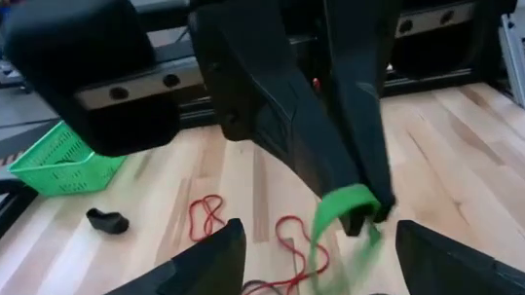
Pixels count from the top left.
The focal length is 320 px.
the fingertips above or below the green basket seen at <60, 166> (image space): below
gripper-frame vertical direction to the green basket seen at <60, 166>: down
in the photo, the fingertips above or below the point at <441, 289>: above
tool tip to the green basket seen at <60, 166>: 16.5in
